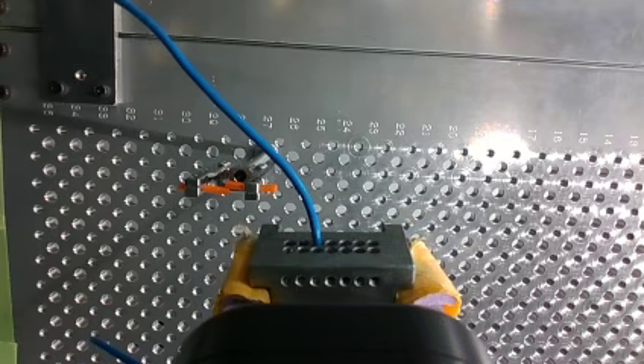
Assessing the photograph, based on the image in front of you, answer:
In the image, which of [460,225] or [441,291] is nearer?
[441,291]

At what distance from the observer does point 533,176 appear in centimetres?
35.4

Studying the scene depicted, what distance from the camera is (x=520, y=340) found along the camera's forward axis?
37.7 centimetres

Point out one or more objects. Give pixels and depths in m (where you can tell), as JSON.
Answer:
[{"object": "grey connector", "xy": [331, 258], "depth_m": 0.118}, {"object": "blue cable", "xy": [266, 144]}]

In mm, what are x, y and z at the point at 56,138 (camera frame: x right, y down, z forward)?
(-196, -41, 338)

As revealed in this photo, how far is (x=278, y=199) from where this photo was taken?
0.350m

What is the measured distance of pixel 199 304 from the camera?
36.2cm

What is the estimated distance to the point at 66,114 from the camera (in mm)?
335

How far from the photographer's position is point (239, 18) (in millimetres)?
328

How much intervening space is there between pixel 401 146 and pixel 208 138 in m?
0.145

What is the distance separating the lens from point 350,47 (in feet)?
1.096

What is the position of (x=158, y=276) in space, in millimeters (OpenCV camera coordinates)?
(-130, 64, 360)

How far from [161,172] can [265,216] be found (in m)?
0.084

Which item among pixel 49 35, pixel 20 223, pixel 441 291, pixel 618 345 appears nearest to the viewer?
pixel 441 291

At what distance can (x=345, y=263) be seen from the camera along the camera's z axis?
0.116 metres

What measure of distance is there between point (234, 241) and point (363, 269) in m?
0.253

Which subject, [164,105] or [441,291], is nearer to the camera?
[441,291]

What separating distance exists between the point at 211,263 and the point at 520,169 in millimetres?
249
